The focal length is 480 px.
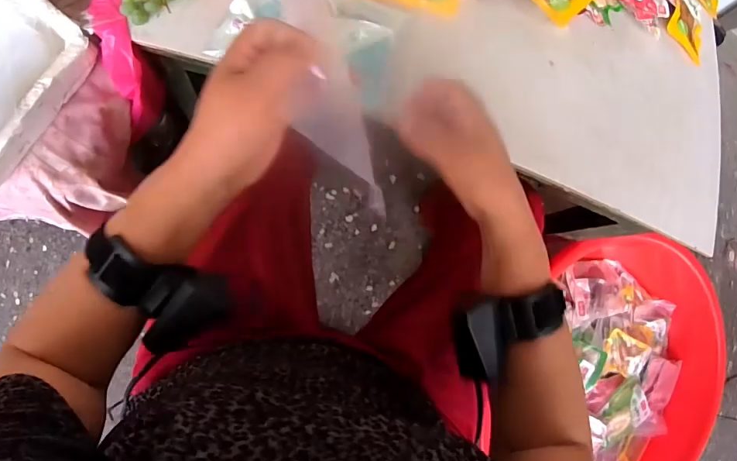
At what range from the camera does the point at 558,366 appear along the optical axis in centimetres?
33.8

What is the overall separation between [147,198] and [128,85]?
0.249 m

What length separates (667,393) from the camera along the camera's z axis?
91.9 centimetres

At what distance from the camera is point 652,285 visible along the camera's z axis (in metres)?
0.995

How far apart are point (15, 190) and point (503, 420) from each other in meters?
0.548

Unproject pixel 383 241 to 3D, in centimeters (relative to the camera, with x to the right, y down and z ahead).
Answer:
(2.8, 2.1, 91.1)

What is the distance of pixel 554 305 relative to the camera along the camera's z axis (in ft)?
1.102

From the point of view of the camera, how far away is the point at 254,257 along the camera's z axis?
440 millimetres

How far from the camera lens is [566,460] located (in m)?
0.323

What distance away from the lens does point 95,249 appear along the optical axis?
0.257 metres

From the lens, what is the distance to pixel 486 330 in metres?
0.325

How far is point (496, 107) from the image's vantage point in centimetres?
46.2

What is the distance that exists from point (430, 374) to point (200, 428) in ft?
0.935

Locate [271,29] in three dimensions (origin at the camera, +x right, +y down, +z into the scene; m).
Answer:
(-0.055, -0.118, 0.256)

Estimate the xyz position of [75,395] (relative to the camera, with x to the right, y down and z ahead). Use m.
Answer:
(-0.187, 0.109, 0.251)
